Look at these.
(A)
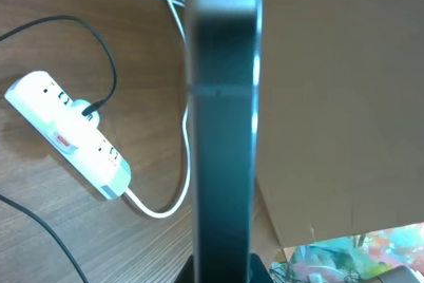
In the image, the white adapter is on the left.
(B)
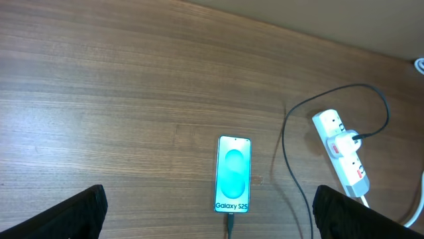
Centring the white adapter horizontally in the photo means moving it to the left.
